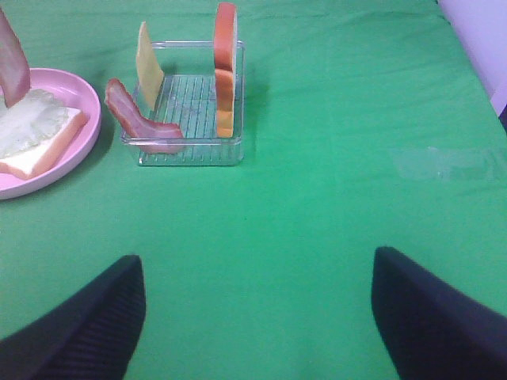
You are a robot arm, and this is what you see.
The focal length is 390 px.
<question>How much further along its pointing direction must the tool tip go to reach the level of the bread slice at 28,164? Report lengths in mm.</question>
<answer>roughly 315 millimeters</answer>
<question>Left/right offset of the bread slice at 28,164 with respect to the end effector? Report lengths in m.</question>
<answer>left 0.238 meters</answer>
